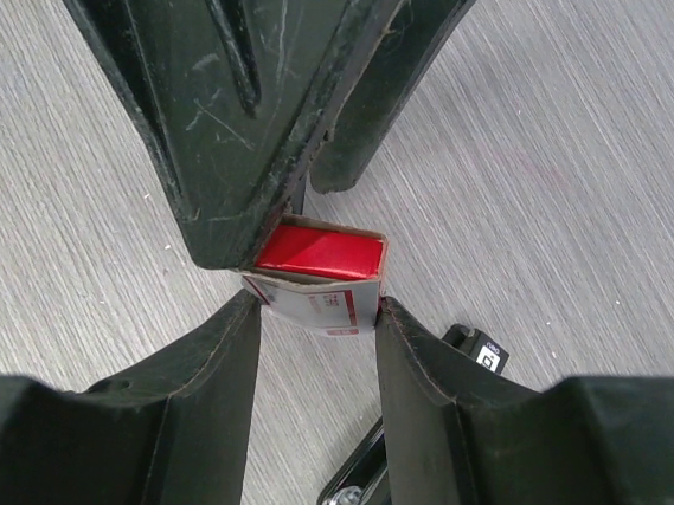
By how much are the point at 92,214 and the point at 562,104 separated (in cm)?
33.5

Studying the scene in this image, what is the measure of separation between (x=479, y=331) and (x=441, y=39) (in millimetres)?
191

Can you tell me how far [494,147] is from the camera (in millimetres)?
331

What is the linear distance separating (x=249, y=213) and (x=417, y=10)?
8.7cm

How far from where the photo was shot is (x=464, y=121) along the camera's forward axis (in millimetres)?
330

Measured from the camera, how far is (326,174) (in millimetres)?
160

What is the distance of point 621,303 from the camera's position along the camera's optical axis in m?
0.334

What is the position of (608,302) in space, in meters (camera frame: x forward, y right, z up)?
(0.333, 0.193, -0.035)

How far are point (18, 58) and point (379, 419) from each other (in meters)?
0.319

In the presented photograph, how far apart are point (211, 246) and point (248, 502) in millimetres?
236

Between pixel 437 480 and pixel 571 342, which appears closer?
pixel 437 480

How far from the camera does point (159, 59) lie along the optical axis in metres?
0.080

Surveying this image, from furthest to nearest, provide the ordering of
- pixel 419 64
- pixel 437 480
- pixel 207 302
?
pixel 207 302
pixel 419 64
pixel 437 480

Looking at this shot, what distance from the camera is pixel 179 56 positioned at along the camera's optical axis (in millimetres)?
79

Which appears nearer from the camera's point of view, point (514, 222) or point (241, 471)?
point (241, 471)

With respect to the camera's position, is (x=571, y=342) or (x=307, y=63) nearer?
(x=307, y=63)

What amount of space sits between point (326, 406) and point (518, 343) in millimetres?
137

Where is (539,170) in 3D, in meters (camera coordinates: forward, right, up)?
(0.336, 0.146, 0.059)

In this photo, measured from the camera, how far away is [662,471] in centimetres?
3.1

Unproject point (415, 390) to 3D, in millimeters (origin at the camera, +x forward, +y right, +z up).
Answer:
(74, 12, -22)

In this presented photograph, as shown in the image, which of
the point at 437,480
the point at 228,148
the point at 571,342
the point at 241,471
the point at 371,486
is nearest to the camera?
the point at 437,480

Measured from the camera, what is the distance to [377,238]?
0.099 m

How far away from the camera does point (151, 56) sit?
3.17 inches
